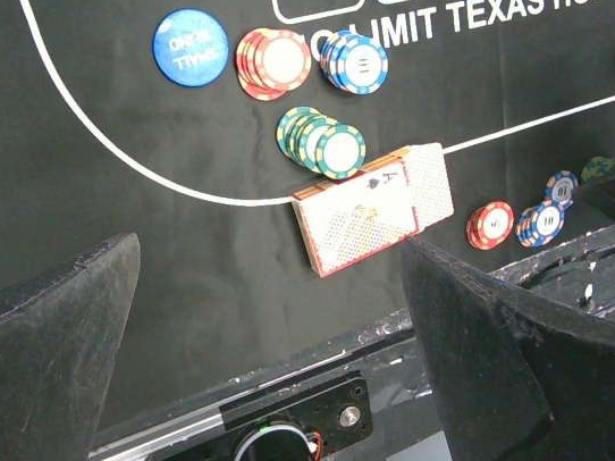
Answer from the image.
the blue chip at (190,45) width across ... 1.9 in.
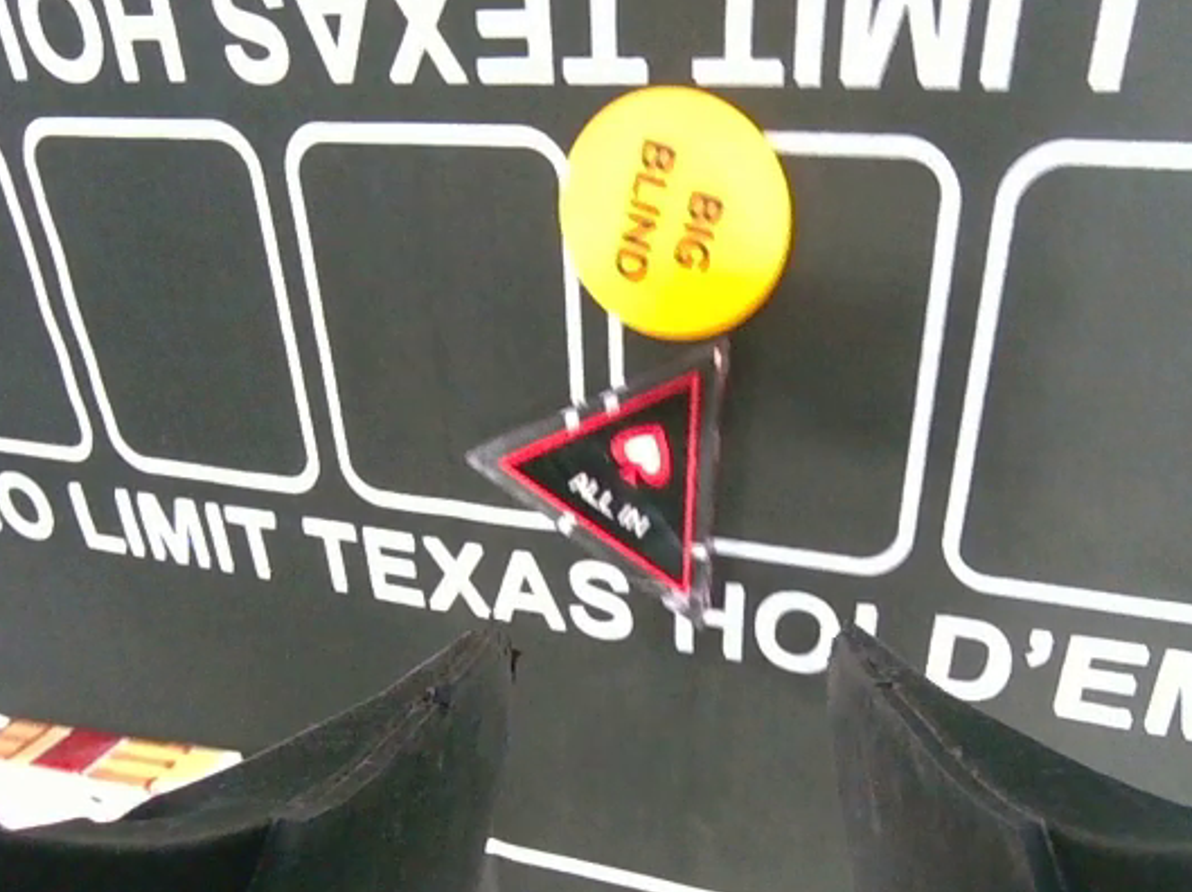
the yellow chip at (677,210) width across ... 1.9 in.
